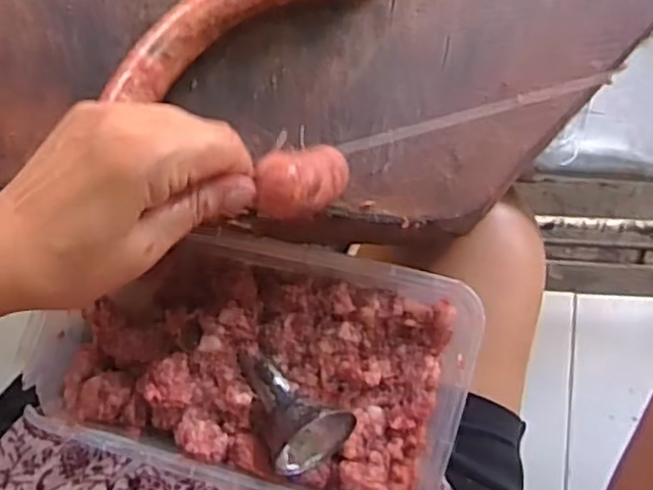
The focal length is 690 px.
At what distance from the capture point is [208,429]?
410 mm

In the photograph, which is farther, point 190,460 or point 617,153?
point 617,153

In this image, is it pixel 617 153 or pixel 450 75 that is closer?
pixel 450 75

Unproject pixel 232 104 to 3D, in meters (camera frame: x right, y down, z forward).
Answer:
(-0.051, -0.075, 0.370)

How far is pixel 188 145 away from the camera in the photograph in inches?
10.67

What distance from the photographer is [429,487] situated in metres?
0.415

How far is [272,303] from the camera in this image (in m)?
0.447

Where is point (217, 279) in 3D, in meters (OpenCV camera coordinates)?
(-0.073, 0.023, 0.451)

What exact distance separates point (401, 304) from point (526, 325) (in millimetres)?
115

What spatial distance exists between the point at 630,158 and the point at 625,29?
124 millimetres

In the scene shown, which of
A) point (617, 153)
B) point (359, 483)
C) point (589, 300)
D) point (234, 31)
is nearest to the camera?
point (234, 31)

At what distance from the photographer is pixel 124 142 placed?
25.8 centimetres

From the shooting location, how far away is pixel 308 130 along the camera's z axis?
37.5 cm

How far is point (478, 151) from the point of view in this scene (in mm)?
389

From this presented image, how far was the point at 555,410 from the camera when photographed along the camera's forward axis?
121.9 centimetres

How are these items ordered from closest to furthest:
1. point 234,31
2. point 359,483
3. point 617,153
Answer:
1. point 234,31
2. point 359,483
3. point 617,153

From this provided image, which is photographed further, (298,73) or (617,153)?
(617,153)

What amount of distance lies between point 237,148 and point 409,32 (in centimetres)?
14.7

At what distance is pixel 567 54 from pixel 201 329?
26.7cm

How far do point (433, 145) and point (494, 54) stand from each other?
2.37 inches

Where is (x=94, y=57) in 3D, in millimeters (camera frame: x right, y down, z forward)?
(-125, -101, 362)

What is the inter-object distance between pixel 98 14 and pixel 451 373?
11.45 inches

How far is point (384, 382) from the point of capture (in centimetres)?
44.9
